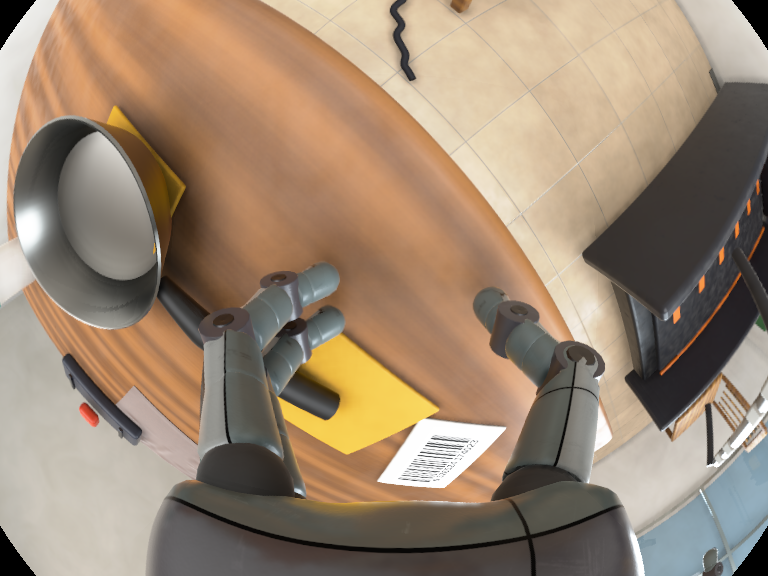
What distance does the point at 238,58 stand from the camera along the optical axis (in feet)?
0.296

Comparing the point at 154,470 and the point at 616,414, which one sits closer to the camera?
the point at 154,470

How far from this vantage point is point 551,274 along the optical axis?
0.891 meters

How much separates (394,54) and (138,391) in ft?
3.177

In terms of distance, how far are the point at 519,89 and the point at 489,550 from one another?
0.982 m

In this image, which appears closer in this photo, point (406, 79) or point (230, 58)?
point (230, 58)

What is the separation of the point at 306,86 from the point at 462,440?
267mm

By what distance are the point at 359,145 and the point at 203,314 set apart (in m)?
0.121

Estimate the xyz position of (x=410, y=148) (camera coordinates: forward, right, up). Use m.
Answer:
(0.113, 0.012, 0.064)

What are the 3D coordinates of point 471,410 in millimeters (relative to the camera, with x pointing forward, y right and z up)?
(186, 67, -93)

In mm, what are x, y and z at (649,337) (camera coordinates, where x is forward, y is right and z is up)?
(797, 1198, -223)

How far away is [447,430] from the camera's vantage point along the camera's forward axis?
0.193m

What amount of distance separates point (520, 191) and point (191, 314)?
912mm

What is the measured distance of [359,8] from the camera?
0.526 m

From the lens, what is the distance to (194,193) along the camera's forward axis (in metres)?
0.123

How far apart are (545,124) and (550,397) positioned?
0.953m

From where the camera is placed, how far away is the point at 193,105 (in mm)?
100

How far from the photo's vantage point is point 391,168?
11.7 cm

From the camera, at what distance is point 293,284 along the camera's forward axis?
0.101 meters

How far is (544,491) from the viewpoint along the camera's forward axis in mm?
31

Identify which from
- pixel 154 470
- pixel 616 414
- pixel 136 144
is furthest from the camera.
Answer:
pixel 616 414

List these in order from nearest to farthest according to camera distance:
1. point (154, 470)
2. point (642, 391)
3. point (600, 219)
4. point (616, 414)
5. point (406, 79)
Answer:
point (406, 79), point (600, 219), point (642, 391), point (154, 470), point (616, 414)

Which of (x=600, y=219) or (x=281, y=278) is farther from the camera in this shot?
(x=600, y=219)
